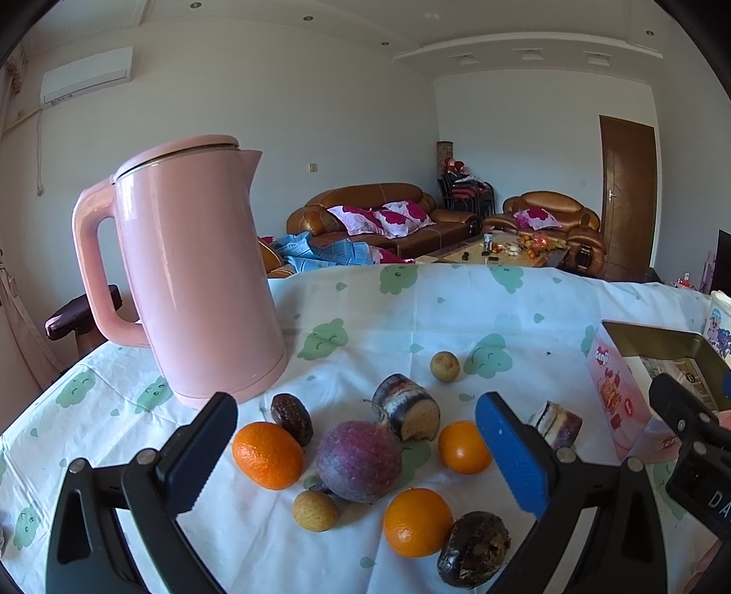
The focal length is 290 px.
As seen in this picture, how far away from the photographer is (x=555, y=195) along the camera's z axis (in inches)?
120.43

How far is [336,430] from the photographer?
149 mm

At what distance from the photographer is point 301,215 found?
2511 mm

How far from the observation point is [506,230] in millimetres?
3064

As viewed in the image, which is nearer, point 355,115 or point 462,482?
point 462,482

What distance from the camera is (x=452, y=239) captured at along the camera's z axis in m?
2.909

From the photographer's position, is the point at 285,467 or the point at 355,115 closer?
the point at 285,467

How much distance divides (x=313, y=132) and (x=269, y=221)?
1.064 m

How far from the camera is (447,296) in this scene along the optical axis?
322 mm

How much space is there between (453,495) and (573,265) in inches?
129.80

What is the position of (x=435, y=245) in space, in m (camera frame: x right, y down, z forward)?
(0.671, -0.492, 2.670)

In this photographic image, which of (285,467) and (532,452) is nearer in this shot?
(532,452)

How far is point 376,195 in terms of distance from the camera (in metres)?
3.025

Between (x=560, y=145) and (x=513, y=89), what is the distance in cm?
109.1

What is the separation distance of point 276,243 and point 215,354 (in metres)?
1.310

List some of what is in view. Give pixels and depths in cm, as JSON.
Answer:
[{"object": "pink kettle", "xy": [189, 273], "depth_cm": 19.2}, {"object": "dark wrinkly fruit", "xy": [291, 418], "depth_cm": 17.5}, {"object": "small tan fruit", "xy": [315, 509], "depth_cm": 12.3}, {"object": "orange", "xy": [268, 455], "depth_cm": 14.3}]

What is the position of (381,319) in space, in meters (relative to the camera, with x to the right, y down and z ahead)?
(0.018, 0.025, 0.321)

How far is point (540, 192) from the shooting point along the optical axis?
3.210 meters
